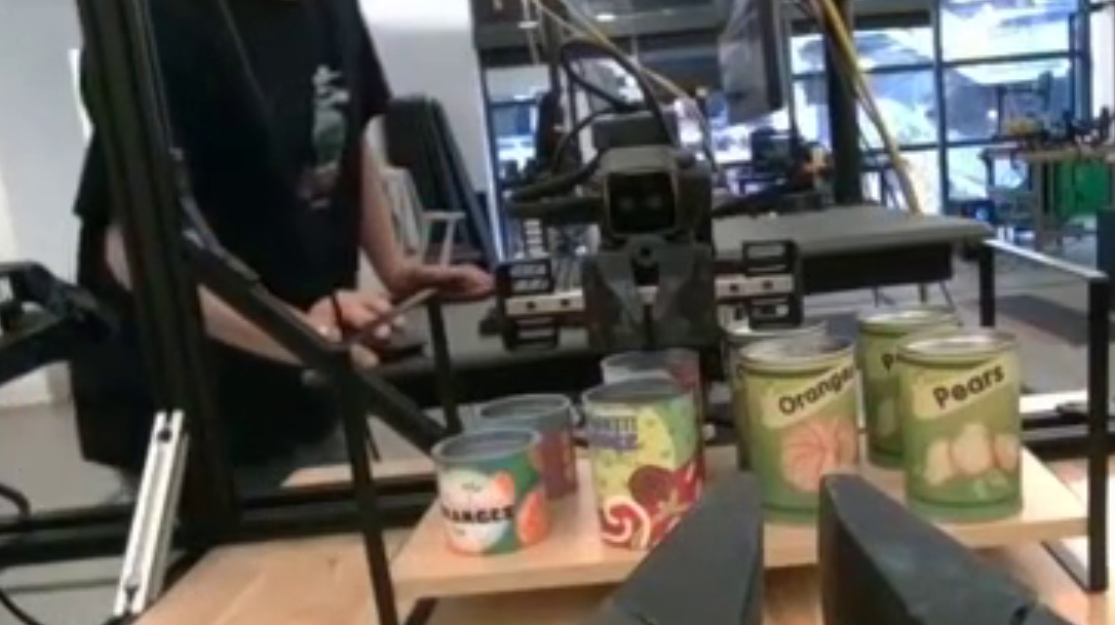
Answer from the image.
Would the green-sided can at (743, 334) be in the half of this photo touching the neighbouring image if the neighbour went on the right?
yes
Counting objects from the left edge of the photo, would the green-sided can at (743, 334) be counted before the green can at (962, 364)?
yes
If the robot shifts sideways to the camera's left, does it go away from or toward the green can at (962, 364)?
away from
